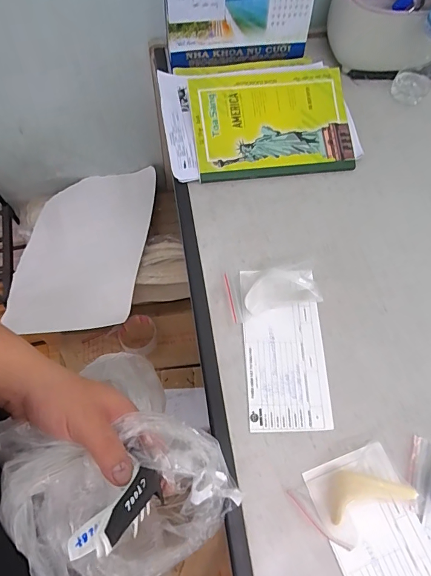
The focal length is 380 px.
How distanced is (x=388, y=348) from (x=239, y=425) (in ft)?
0.718

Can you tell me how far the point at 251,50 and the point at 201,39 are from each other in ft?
0.300

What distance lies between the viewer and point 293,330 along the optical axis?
49.9 centimetres

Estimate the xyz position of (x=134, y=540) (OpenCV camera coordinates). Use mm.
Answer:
(-62, 193, 293)

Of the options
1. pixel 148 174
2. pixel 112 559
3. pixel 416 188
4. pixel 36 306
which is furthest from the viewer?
pixel 148 174

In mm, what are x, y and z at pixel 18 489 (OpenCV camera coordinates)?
(-133, 136, 258)

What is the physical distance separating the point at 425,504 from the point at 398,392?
12.0cm

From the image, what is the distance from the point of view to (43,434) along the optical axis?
29.1cm

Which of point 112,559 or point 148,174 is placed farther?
point 148,174

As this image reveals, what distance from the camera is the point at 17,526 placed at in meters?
0.251

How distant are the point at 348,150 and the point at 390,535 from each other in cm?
52.3

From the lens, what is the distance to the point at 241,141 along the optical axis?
1.953 ft

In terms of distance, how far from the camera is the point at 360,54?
0.677 meters

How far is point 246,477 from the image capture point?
42.9 centimetres

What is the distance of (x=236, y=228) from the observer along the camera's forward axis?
22.10 inches

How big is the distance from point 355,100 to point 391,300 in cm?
37.9

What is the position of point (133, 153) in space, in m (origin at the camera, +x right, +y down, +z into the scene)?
(-0.206, -0.339, 0.962)

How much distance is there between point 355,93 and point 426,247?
12.74 inches

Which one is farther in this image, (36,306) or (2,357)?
(36,306)

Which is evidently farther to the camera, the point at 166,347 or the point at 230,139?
the point at 166,347

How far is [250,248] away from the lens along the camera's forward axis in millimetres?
551

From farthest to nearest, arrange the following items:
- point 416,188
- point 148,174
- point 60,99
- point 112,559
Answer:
point 148,174
point 60,99
point 416,188
point 112,559

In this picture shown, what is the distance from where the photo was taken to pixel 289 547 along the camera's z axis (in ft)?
1.325
